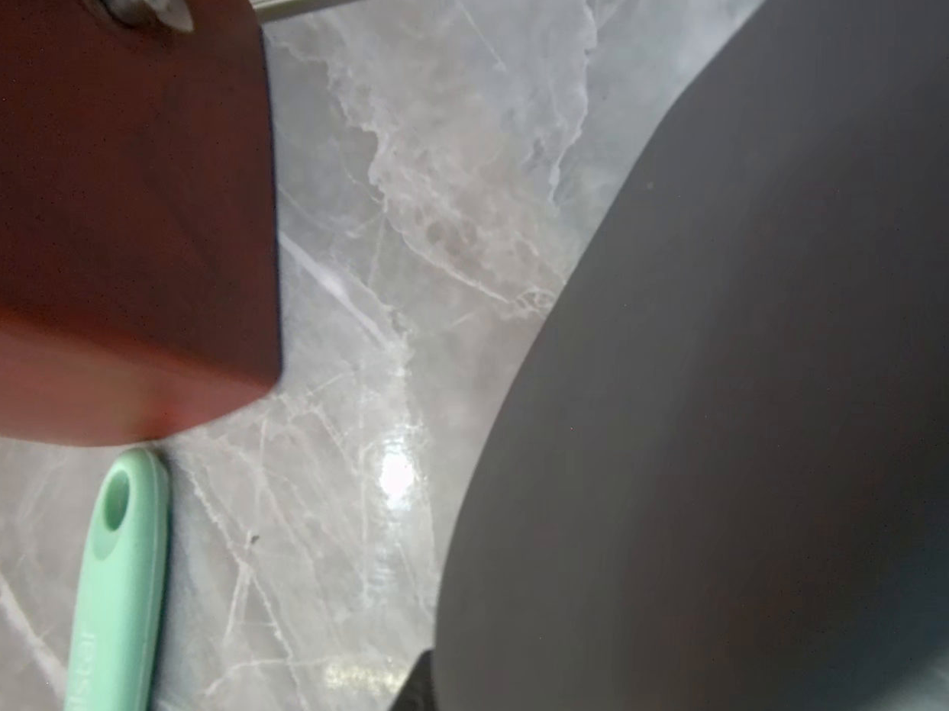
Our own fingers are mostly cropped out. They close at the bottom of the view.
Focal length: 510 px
how far do the fingers have to go forward to get to the green handle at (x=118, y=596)
Measure in millimetres. A rough figure will do. Reply in plain English.
Answer: Looks like 22 millimeters.
Find the left/right offset of the green handle relative to the tips of the gripper. Measure in millimetres. A rough figure will do. Reply in plain English.
Answer: It's 92 millimeters left.
